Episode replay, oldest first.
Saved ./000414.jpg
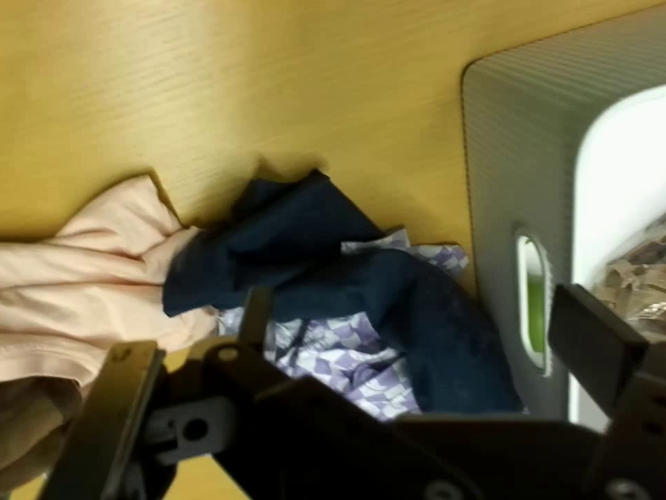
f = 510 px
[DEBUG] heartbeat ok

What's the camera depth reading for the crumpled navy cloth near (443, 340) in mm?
350 mm
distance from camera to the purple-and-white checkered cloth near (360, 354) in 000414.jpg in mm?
377 mm
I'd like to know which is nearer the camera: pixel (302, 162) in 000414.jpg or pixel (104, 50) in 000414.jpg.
pixel (104, 50) in 000414.jpg
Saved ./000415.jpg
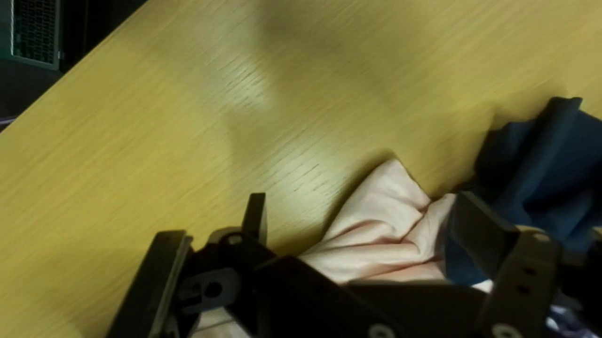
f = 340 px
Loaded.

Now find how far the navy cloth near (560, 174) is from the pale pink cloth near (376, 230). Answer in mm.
129 mm
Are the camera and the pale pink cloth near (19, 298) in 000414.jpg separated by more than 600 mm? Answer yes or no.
no
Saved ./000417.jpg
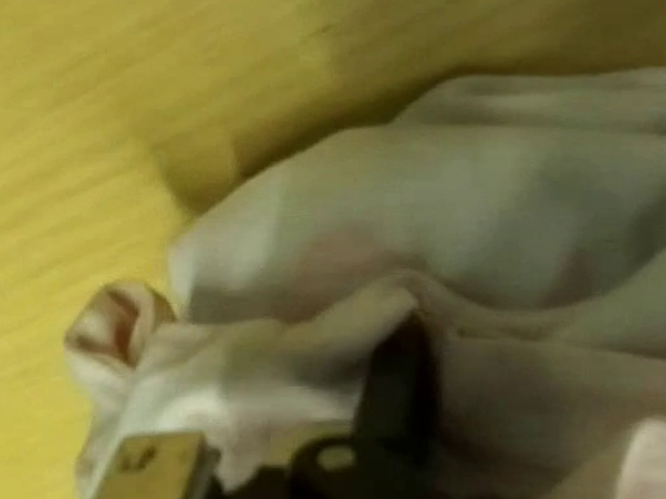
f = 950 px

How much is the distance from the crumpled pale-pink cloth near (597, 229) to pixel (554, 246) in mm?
8 mm
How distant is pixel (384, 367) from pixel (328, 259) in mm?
34 mm
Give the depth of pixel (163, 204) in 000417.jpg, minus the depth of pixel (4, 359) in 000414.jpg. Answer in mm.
-114 mm
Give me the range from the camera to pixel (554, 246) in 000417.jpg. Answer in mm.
160 mm
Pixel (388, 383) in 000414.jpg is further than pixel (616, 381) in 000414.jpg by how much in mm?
240 mm
